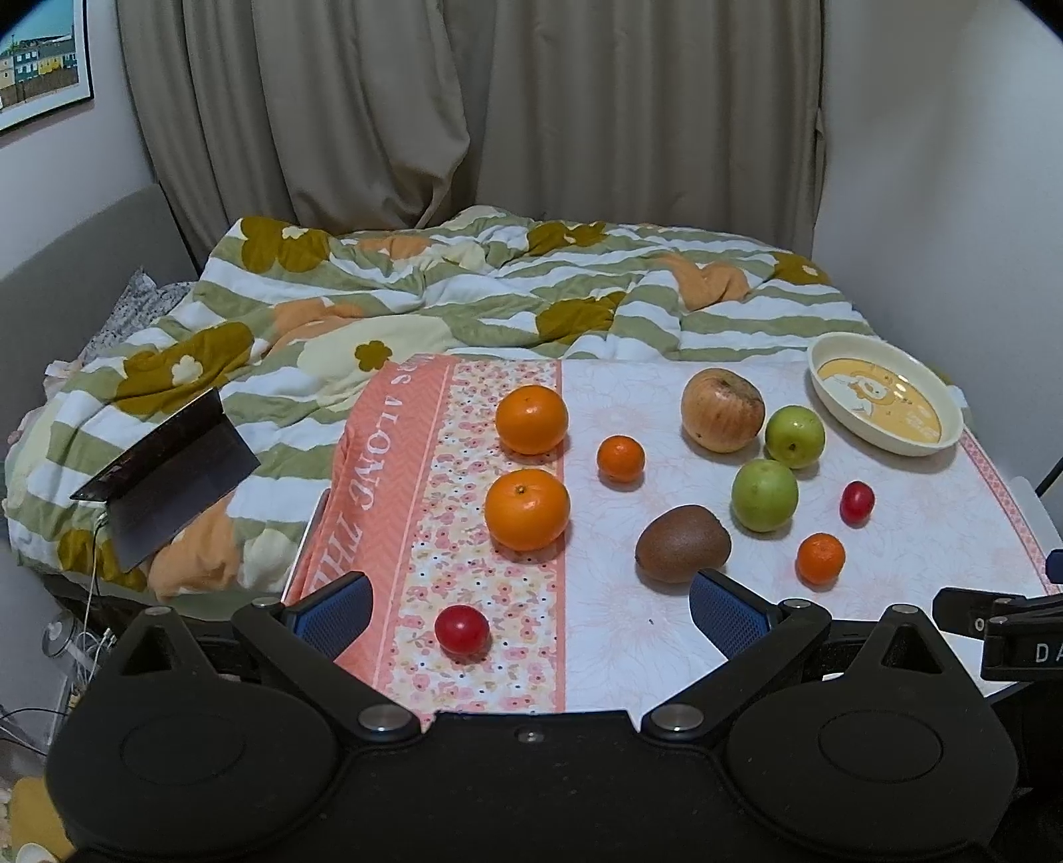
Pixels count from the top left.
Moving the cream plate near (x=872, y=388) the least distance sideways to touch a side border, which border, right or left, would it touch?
right
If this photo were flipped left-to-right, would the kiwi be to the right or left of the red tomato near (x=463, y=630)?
left
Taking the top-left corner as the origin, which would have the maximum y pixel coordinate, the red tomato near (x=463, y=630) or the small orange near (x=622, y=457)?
the red tomato
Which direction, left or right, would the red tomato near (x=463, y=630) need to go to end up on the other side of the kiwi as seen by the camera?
right
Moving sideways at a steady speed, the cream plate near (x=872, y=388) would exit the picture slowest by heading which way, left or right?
left
